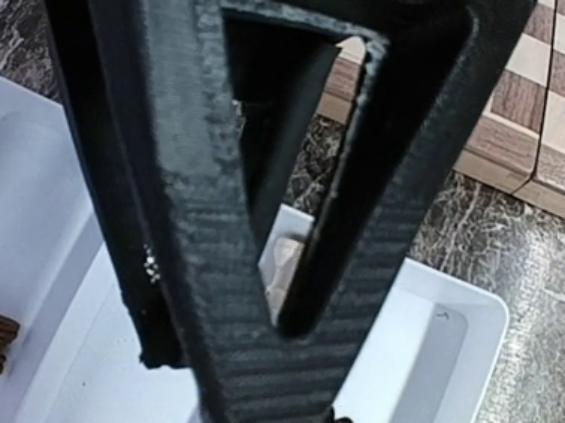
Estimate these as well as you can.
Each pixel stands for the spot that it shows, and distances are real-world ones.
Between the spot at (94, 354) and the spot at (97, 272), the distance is 37 mm.
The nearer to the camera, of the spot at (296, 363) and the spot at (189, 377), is the spot at (296, 363).
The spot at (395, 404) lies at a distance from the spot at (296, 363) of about 169 mm.
